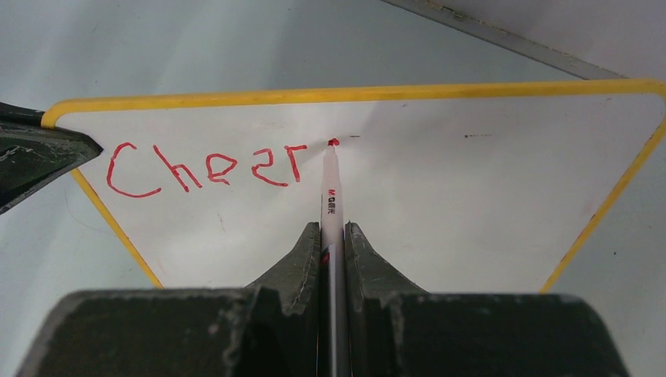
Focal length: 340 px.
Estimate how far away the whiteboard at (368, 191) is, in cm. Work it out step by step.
True size ~ 35.2 cm
Endpoints: (93, 200), (625, 184)
Apparent size = sqrt((625 - 93)**2 + (200 - 184)**2) = 532 px
Depth = focal length * true size / apparent size = 340 * 35.2 / 532 = 22.5 cm
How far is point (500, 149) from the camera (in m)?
0.198
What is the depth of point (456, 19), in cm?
43.2
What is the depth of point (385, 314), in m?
0.034
